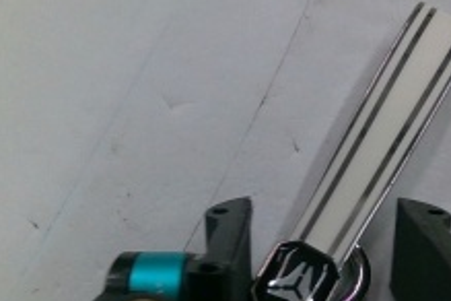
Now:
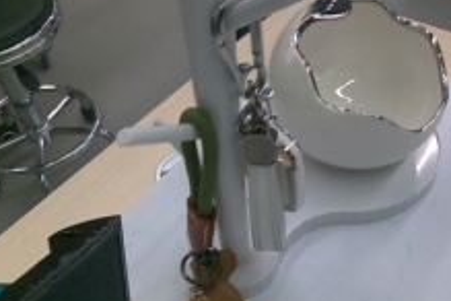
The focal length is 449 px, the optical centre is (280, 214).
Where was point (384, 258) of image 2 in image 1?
out of view
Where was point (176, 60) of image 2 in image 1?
out of view
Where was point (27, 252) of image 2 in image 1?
out of view
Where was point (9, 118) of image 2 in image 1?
out of view
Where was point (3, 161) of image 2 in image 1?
out of view
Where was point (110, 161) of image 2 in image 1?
out of view
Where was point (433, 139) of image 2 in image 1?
out of view
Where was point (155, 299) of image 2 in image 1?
out of view
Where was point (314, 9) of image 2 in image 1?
out of view
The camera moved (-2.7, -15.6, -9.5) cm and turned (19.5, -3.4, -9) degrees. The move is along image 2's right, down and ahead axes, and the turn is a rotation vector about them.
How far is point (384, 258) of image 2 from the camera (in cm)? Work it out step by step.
Same point in image 1: out of view, so can't triangulate
Depth ~ 32.5 cm
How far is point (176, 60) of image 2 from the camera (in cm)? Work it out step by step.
Same point in image 1: out of view, so can't triangulate
Depth ~ 152.0 cm
